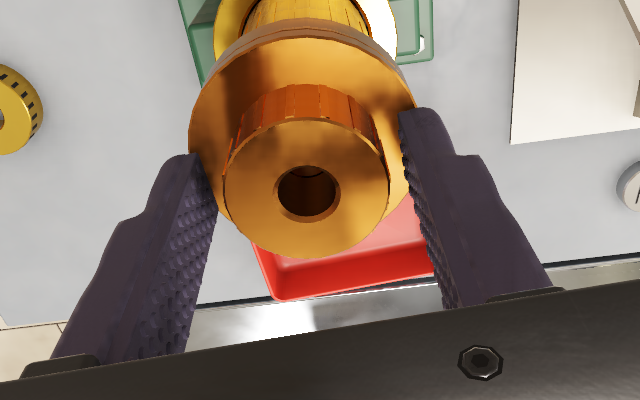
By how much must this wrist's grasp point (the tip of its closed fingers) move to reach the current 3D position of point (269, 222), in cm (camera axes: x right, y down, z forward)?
(-0.8, 1.6, -1.3)

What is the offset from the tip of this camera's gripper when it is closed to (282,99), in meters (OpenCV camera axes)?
(-0.005, -0.015, -0.017)

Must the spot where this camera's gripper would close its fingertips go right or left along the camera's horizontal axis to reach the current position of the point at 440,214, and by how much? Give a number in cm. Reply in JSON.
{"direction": "right", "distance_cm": 2.8}

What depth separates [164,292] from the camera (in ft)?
0.355

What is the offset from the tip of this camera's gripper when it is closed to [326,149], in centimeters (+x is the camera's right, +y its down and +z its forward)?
(0.6, -0.1, -2.4)

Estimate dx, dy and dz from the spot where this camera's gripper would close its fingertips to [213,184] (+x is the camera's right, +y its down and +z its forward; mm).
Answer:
(-27, 6, 6)

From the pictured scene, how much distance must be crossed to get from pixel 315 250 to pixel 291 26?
2.36 inches

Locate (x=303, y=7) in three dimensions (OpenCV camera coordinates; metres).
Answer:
(-0.006, -0.066, 0.185)

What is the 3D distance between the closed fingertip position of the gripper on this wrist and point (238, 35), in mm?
102

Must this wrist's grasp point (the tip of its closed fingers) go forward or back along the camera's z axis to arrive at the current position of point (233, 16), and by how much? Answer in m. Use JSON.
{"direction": "forward", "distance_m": 0.073}

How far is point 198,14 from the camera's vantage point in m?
0.255

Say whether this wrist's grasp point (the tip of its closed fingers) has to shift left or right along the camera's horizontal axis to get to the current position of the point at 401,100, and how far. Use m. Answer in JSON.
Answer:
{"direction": "right", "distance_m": 0.027}

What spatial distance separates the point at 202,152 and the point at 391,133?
0.175 ft

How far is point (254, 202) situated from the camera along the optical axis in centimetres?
13.6

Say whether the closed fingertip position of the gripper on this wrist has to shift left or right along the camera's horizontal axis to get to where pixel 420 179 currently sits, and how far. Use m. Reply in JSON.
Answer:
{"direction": "right", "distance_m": 0.026}

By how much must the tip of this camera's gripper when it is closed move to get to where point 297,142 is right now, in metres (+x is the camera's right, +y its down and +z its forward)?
(-0.001, -0.003, -0.025)

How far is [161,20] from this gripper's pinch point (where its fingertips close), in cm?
22.5

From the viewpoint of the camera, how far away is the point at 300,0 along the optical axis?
0.194 metres

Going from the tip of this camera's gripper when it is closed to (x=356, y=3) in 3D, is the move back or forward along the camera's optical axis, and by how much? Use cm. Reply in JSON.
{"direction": "forward", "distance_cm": 7.2}

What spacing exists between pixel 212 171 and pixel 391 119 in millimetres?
53
